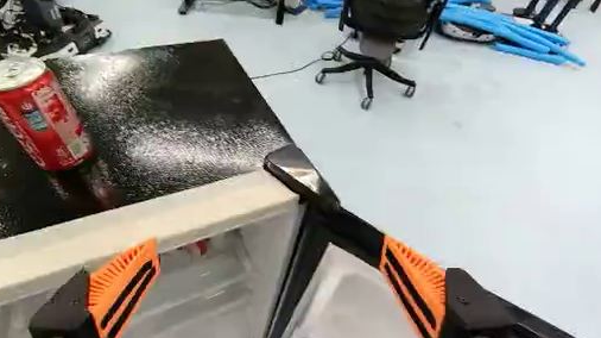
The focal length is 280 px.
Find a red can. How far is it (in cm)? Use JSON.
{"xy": [19, 87], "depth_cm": 24.0}
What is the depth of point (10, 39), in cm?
177.9
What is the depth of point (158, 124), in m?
0.373
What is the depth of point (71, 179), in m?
0.307
